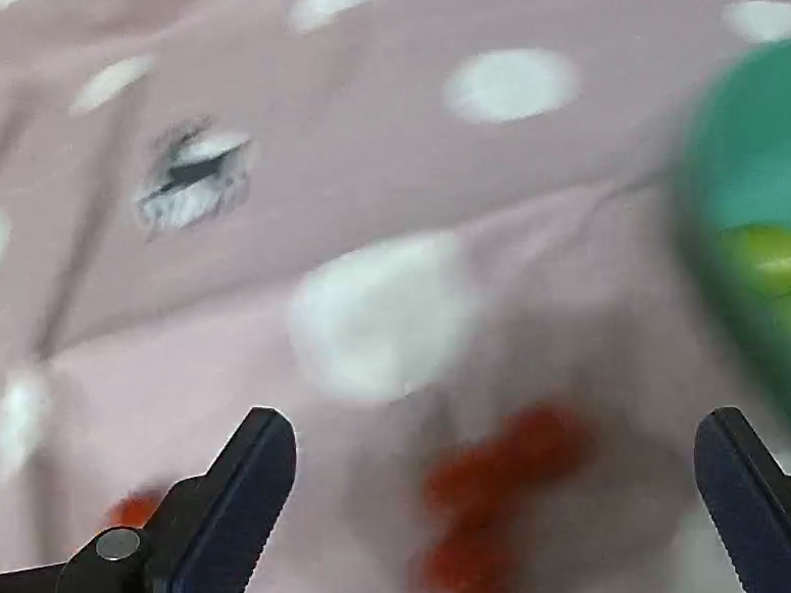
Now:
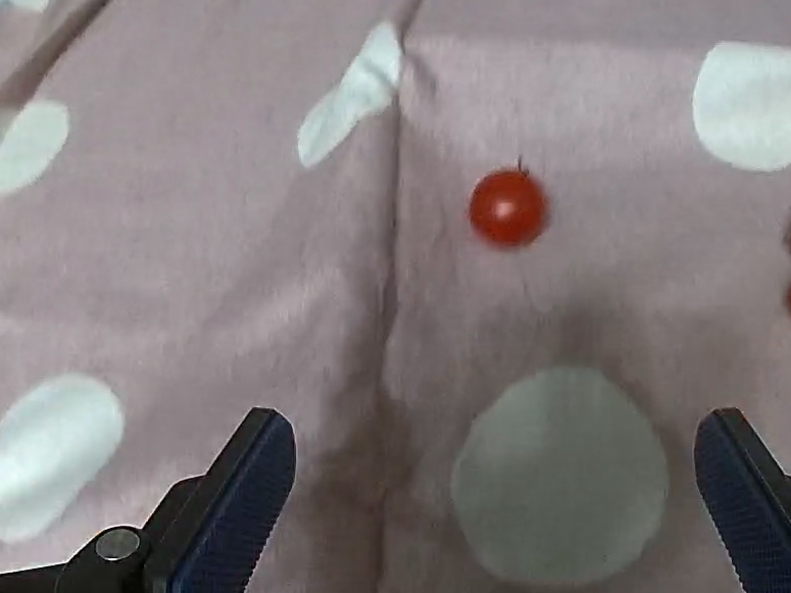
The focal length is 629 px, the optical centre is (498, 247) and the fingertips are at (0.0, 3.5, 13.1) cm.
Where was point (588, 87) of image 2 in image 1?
[209, 360]
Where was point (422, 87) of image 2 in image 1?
[67, 408]
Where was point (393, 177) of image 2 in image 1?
[45, 524]
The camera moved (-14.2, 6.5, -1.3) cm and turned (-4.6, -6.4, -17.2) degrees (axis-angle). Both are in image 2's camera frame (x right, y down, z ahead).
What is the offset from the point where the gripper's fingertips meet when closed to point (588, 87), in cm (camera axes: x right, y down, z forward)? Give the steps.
Same point in image 1: (209, 360)
Lens distortion: too large to triangulate
Depth by eye ~ 26.3 cm
Right of the camera ~ 3.9 cm
Down from the camera ~ -6.9 cm
Offset = (right, down, depth) - fingertips = (3.9, -6.9, 26.3) - (0.0, 3.5, 13.1) = (3.9, -10.4, 13.2) cm
Between the fingers? no
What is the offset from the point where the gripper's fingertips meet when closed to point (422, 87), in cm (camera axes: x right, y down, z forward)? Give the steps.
Same point in image 1: (67, 408)
Lens distortion: too large to triangulate
Depth by eye ~ 25.5 cm
Right of the camera ~ -3.2 cm
Down from the camera ~ -6.7 cm
Offset = (right, down, depth) - fingertips = (-3.2, -6.7, 25.5) - (0.0, 3.5, 13.1) = (-3.2, -10.2, 12.4) cm
Between the fingers? no
